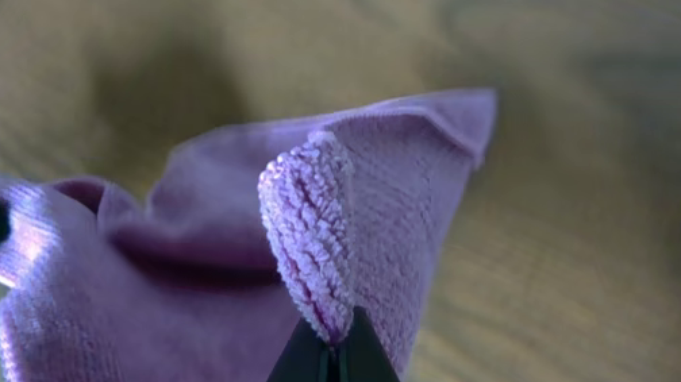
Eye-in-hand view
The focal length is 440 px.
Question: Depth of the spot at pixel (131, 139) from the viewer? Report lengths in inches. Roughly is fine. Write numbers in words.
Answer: twelve inches

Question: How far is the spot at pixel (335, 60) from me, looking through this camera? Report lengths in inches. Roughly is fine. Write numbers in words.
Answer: twelve inches

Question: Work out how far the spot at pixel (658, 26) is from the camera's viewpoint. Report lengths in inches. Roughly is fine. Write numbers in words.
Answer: twelve inches

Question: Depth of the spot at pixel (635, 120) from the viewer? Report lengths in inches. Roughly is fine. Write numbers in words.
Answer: twelve inches

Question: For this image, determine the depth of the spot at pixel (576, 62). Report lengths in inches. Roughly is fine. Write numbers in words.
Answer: twelve inches

